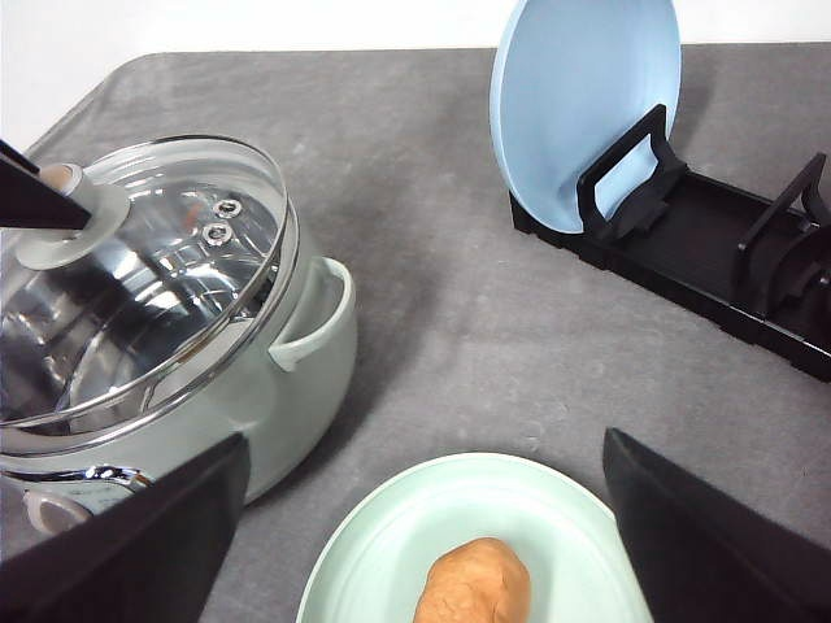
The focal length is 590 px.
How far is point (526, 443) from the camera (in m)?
0.394
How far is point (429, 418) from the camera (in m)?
0.421
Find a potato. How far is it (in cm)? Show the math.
Location: (478, 584)
Endpoints: (427, 580), (529, 580)
Size in the image = 529 - 427 = 102 px
Actual size ≈ 5.3 cm
Depth = focal length × actual size / size in the image = 590 × 5.3 / 102 = 30.7 cm
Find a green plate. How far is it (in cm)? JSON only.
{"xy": [390, 544], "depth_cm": 36.4}
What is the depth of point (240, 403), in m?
0.333
